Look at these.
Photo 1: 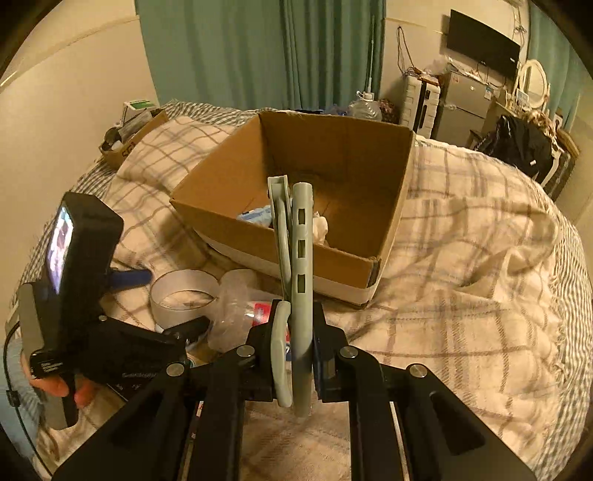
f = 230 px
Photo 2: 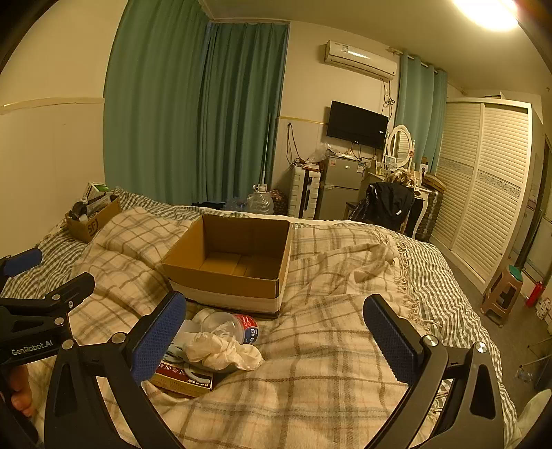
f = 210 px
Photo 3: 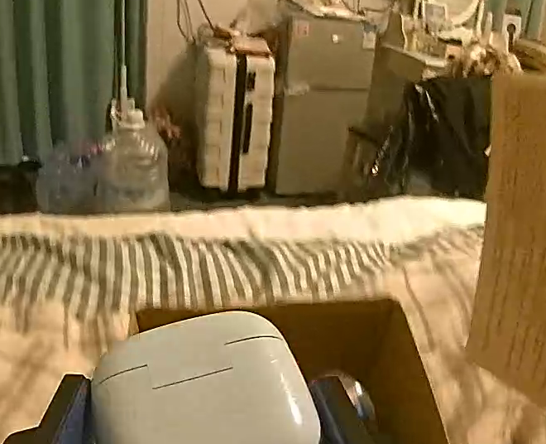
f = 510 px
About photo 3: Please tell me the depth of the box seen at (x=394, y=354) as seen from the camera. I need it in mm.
Looks like 406 millimeters.

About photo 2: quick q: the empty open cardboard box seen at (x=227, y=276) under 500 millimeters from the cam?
Yes

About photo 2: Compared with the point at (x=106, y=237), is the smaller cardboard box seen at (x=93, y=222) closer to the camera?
No

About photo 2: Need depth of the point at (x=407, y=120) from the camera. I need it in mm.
Roughly 2039 millimeters from the viewpoint.

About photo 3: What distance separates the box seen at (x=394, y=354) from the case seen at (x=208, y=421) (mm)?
340 millimeters

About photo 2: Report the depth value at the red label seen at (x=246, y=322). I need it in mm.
Estimated at 312 millimeters.

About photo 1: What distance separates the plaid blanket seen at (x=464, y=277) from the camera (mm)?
Approximately 194 millimeters.

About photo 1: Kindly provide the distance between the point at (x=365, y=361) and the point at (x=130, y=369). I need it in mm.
Best guess: 143 millimeters.

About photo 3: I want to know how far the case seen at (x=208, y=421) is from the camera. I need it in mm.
94 millimeters or so.

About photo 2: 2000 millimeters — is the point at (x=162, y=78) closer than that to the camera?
Yes

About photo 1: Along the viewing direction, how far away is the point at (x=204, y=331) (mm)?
Roughly 186 millimeters.

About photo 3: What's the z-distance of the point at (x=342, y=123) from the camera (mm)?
Looks like 2198 millimeters.

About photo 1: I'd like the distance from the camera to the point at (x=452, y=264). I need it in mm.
Depth: 200 millimeters.

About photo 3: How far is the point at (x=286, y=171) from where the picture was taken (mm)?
The camera is 2212 millimeters from the point at (x=286, y=171).

